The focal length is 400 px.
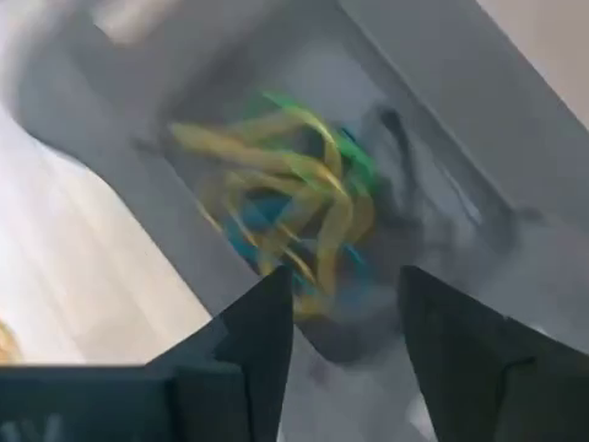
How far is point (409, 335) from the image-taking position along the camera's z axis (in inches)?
3.72

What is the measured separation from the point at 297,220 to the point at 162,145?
0.085 m

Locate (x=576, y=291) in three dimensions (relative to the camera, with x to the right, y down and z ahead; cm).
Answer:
(13.5, 3.4, 18.8)

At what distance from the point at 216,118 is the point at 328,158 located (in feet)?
0.207

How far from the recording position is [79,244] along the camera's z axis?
228 millimetres

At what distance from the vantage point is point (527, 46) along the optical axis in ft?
0.606

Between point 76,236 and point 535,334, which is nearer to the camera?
point 535,334

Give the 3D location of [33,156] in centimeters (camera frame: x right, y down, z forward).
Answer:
(-14.9, -3.7, 22.9)

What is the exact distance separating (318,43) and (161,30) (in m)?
0.085

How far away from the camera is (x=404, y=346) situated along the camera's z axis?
20.1cm

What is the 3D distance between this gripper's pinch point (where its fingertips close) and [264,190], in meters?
0.101

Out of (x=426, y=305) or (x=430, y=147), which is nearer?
(x=426, y=305)

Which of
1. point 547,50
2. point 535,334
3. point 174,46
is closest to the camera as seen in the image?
point 535,334

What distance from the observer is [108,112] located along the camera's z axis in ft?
0.721

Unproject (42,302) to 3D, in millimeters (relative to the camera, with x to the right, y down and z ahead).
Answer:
(-148, 48, 234)

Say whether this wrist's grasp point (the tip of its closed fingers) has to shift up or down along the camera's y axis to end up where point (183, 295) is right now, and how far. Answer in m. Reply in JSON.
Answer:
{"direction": "down", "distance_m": 0.022}

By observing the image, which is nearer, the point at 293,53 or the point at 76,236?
the point at 293,53

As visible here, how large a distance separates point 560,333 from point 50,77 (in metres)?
0.300

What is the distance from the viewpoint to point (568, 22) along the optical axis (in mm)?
181

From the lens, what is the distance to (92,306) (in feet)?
0.751

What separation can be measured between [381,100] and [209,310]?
0.142 metres

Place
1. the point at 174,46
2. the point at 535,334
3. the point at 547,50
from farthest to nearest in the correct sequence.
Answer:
the point at 174,46 > the point at 547,50 > the point at 535,334

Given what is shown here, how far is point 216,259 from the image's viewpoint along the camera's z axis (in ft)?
0.706

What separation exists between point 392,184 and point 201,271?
110mm

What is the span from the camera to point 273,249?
20.3 cm

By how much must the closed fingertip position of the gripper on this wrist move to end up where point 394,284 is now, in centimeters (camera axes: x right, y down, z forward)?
(3.8, 1.3, 9.0)

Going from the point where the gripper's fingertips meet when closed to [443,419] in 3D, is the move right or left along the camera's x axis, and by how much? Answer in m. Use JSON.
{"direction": "right", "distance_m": 0.018}
